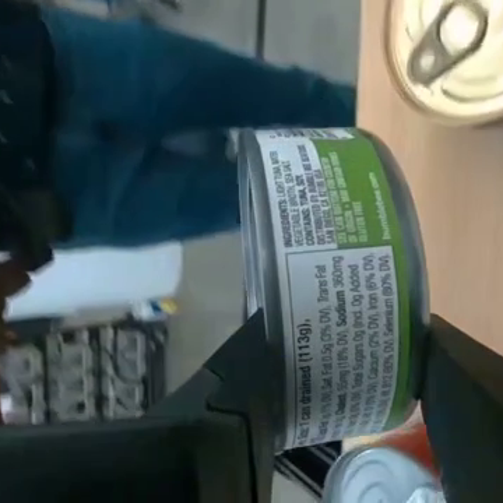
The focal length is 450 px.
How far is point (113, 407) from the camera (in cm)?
307.6
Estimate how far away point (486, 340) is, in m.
0.202
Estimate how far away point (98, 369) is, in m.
3.043
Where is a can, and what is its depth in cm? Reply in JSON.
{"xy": [334, 264], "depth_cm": 8.7}
